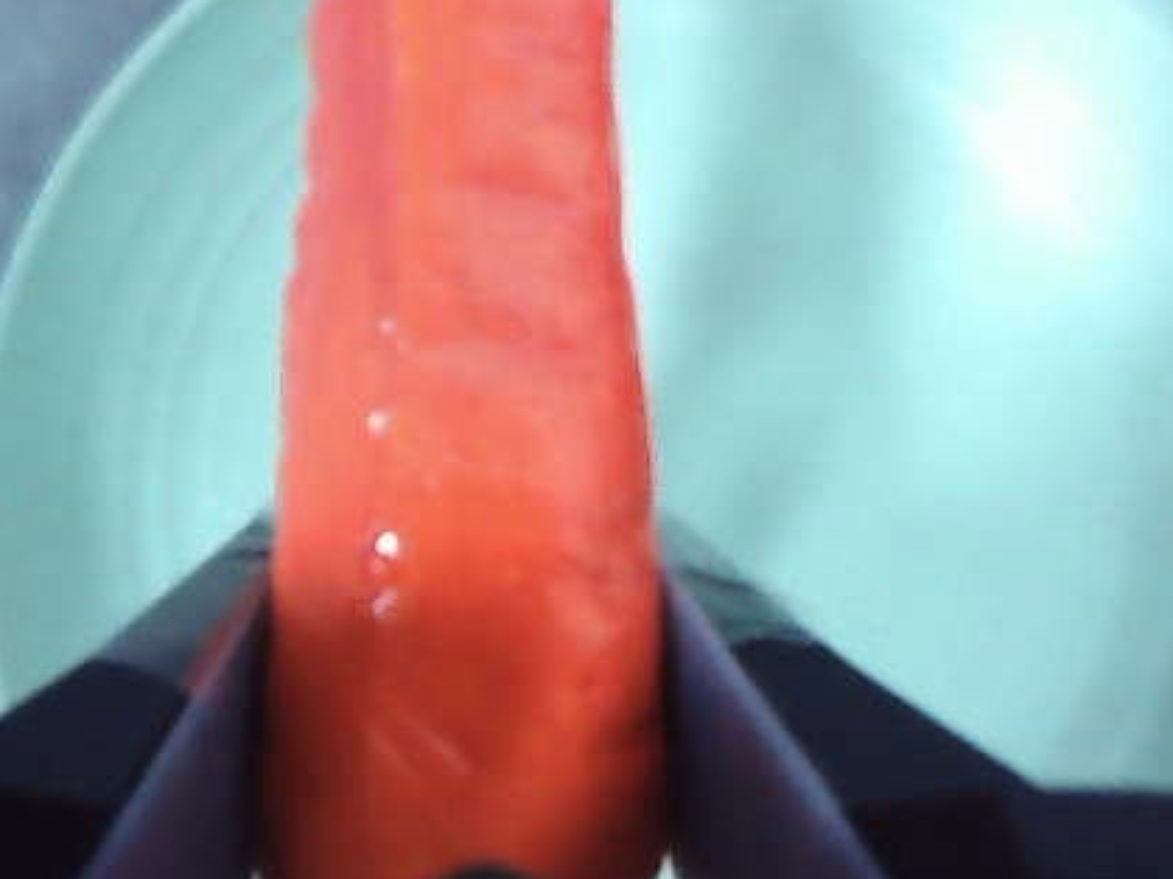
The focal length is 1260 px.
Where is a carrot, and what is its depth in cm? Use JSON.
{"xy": [463, 642], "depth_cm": 9.8}
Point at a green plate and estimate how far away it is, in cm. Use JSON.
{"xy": [986, 222], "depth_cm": 20.0}
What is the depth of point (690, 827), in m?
0.104
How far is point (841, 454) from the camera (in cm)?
19.6
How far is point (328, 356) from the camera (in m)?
0.109
